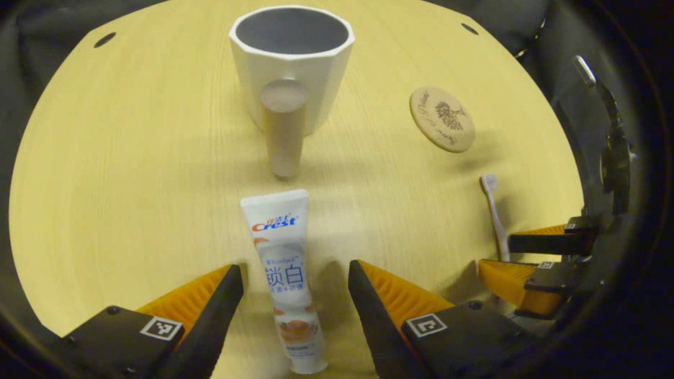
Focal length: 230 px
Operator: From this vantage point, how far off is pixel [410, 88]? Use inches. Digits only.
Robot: 10.3
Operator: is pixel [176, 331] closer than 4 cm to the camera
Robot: No
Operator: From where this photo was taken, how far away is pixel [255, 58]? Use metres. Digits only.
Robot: 0.106
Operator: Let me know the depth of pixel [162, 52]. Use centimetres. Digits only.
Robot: 20.1
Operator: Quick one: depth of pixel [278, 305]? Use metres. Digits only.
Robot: 0.154
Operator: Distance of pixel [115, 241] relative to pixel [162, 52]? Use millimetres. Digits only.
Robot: 296
